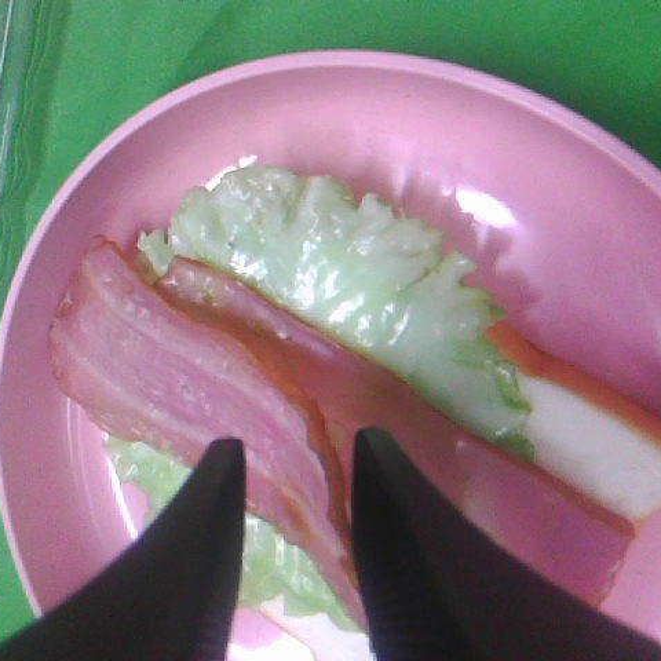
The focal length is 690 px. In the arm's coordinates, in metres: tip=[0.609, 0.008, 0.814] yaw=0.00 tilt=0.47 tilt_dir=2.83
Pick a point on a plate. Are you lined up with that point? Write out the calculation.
Plate: pixel (598, 255)
Spot straight below the gripper: (359, 411)
Offset right in the image ≈ 0.044 m
Offset up in the image ≈ 0.034 m
Image right, in the arm's axes = (cos(yaw), sin(yaw)) = (cos(0.00), sin(0.00)) = (1.000, 0.000)
Image up, in the arm's axes = (-sin(yaw), cos(yaw)) = (0.000, 1.000)
Move = offset right × image right + offset up × image up = 0.044 × (1.000, 0.000) + 0.034 × (0.000, 1.000) = (0.044, 0.034) m
Target = tip + move = (0.609, 0.008) + (0.044, 0.034) = (0.653, 0.042) m
Distance to move = √(0.044² + 0.034²) = 0.056 m
Lined up (within 0.02 m)? 0.056 ≥ 0.02, so no
